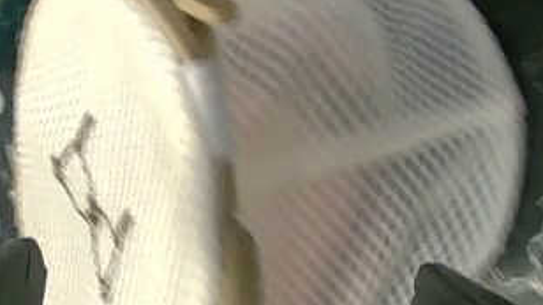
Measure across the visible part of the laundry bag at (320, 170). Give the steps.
Real size ≈ 19.1 cm
Edges: (21, 231), (524, 129)
Size in pixels = √((524 - 21)² + (231 - 129)²) = 513 px
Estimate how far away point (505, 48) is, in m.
0.242
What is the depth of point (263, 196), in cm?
18.9
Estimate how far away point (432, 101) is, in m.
0.219
